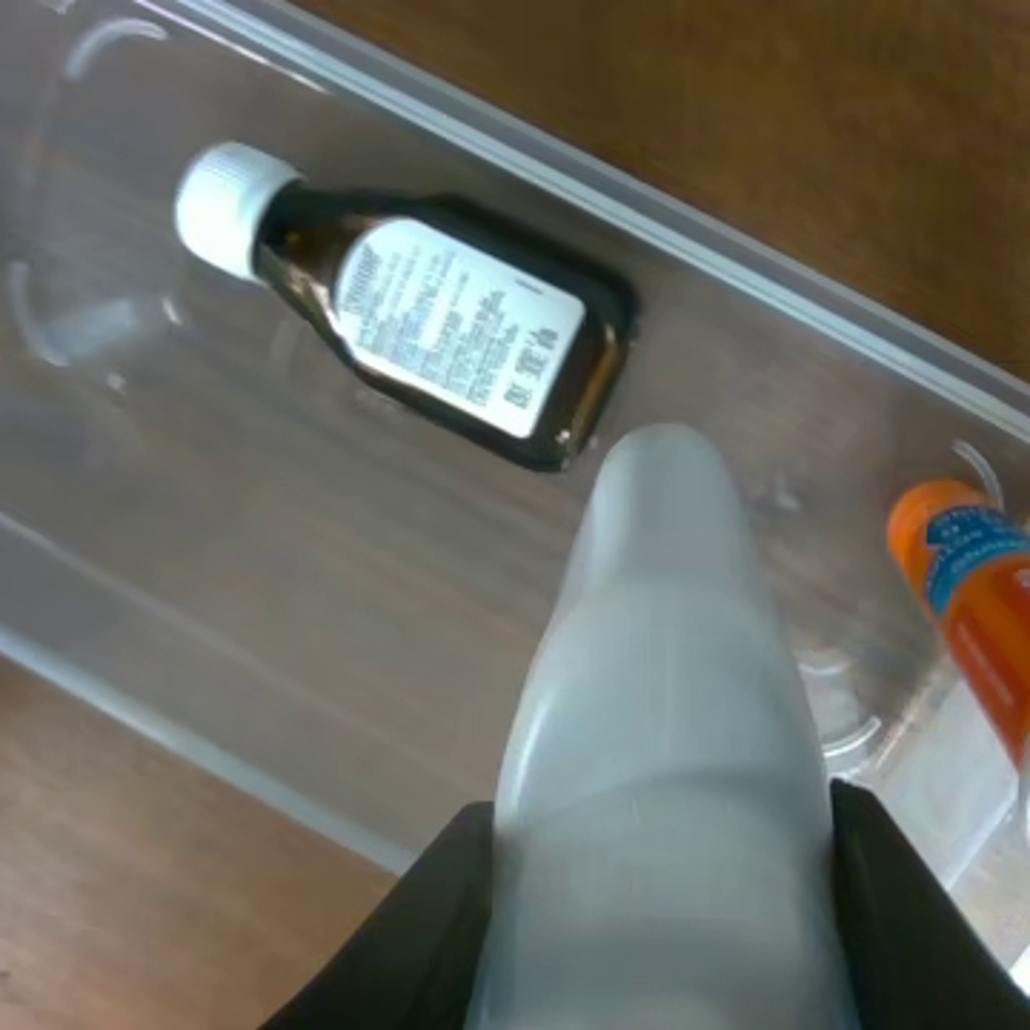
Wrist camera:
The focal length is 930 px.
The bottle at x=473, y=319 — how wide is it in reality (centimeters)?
4.7 cm
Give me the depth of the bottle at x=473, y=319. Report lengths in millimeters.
219 mm
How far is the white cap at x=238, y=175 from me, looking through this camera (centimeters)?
22.4 cm
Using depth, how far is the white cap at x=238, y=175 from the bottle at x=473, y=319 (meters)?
0.068 m
